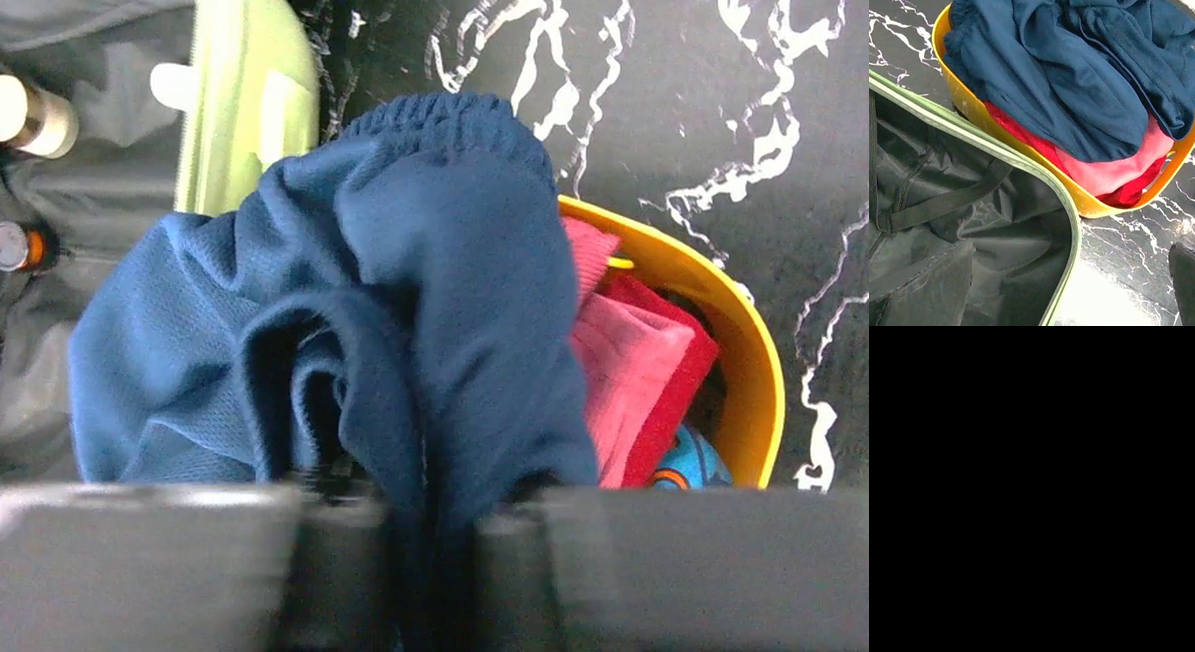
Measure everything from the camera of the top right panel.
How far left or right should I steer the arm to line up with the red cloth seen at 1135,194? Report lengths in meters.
It's 0.072 m to the right.
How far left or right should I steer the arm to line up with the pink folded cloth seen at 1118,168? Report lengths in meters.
It's 0.049 m to the right.
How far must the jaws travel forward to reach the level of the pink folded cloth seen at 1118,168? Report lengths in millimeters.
Looks like 192 mm.
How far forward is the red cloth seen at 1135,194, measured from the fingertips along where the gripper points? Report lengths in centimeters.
Around 18.3 cm to go.
